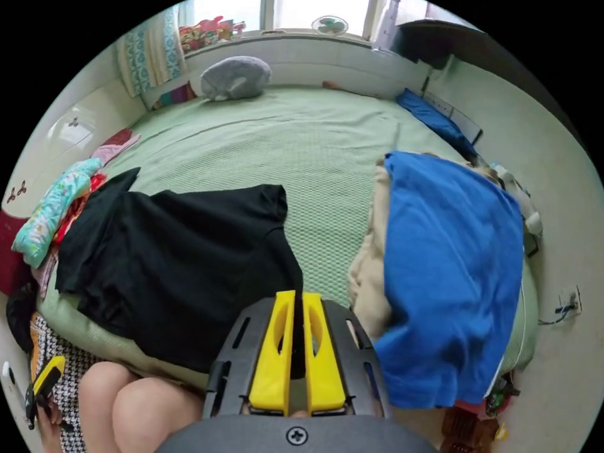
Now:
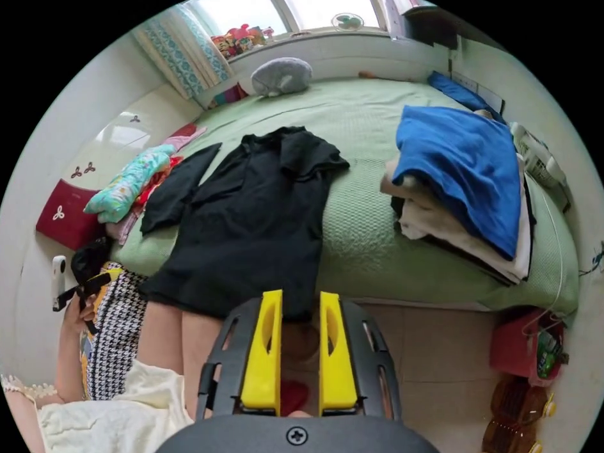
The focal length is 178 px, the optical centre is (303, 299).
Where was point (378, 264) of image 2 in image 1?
hidden
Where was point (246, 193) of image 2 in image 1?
[151, 270]
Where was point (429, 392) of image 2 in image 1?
hidden
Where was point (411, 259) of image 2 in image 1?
hidden
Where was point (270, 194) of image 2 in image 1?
[180, 283]
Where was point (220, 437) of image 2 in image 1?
on the gripper
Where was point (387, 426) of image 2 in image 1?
on the gripper
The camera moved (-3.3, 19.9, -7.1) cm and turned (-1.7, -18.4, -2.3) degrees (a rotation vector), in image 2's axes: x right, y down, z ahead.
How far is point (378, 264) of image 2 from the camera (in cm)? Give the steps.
Match in image 1: hidden, so can't triangulate
Depth ≈ 29.1 cm
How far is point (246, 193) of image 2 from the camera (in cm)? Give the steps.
Match in image 1: (151, 270)
Lens distortion: too large to triangulate
Depth ≈ 39.3 cm
